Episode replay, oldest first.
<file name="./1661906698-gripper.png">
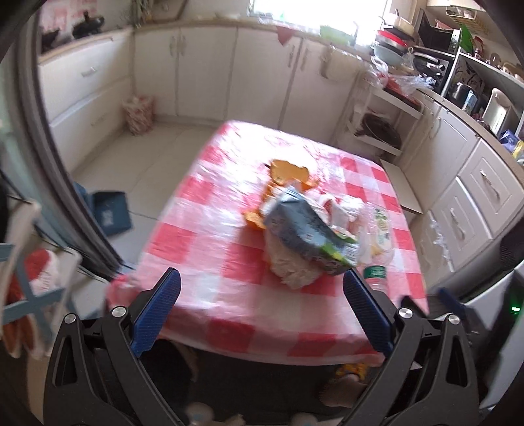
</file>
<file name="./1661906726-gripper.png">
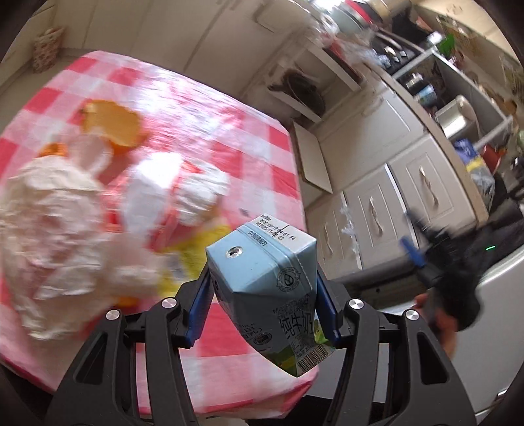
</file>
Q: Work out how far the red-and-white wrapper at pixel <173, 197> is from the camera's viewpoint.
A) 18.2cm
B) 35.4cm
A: A) 18.2cm
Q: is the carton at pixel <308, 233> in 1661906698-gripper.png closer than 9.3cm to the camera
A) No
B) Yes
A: A) No
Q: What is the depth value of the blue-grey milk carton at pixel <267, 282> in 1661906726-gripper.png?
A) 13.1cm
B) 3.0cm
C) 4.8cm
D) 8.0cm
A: D) 8.0cm
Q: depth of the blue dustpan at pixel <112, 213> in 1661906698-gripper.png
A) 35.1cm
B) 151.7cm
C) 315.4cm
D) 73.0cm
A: D) 73.0cm
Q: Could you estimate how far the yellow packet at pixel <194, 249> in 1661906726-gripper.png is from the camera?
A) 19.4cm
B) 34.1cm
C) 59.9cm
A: A) 19.4cm
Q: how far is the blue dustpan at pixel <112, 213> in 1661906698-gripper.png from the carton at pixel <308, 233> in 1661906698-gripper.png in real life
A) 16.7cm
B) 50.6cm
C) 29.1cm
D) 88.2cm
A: D) 88.2cm
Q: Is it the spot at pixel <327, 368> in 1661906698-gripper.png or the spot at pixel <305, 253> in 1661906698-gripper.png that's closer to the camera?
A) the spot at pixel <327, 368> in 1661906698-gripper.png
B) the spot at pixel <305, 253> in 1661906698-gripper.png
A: B) the spot at pixel <305, 253> in 1661906698-gripper.png
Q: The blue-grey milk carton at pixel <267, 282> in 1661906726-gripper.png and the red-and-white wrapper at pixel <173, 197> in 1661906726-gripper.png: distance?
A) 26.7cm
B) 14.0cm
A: B) 14.0cm
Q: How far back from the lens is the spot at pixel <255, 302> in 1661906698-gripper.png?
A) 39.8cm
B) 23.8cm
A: B) 23.8cm
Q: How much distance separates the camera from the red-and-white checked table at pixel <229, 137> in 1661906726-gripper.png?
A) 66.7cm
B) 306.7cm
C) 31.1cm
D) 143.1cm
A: C) 31.1cm
